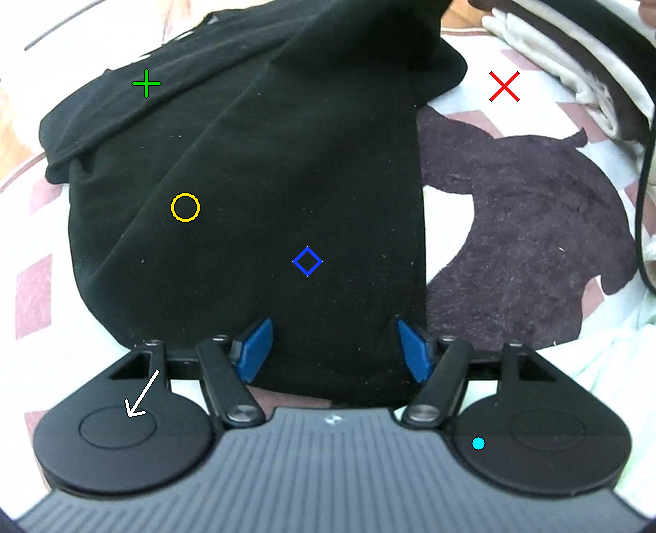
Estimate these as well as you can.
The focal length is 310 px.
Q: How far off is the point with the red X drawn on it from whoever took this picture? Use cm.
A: 27.7 centimetres.
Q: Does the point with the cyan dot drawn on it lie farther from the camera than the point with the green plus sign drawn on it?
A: No
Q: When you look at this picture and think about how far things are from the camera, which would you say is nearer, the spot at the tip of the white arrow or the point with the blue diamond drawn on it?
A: It looks like the spot at the tip of the white arrow is nearer.
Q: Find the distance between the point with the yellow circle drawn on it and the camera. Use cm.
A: That's 16.4 centimetres.
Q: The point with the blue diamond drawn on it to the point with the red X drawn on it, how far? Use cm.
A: About 33.4 centimetres, straight-line.
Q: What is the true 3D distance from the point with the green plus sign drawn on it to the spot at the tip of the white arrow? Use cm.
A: That's roughly 33.3 centimetres.
